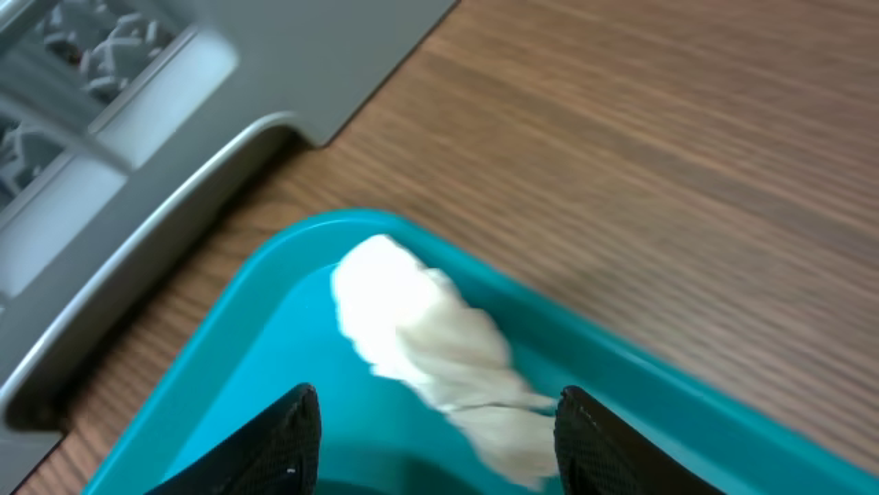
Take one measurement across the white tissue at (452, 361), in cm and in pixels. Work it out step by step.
Actual size ≈ 3.1 cm
Edges: (420, 396), (491, 322)
Apparent size = √((491 − 420)² + (396 − 322)²) = 103 px
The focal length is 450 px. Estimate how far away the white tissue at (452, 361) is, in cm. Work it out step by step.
Depth = focal length × actual size / apparent size = 450 × 3.1 / 103 = 13.5 cm
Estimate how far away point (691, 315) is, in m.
0.147
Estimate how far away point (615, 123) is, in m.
0.174
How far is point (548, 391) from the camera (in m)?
0.146
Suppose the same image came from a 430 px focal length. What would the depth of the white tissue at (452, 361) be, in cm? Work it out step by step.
Depth = focal length × actual size / apparent size = 430 × 3.1 / 103 = 12.9 cm
